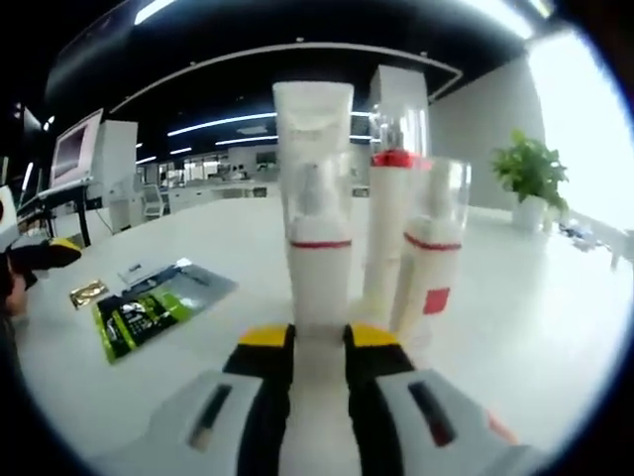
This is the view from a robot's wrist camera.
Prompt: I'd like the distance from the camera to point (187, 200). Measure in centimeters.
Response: About 237.9 cm

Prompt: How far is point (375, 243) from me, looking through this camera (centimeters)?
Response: About 14.4 cm

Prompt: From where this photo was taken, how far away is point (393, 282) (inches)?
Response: About 5.7 in

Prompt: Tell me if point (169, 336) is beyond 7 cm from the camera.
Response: Yep

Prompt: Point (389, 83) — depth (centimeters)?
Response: About 212.3 cm

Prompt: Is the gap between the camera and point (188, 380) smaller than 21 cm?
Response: Yep

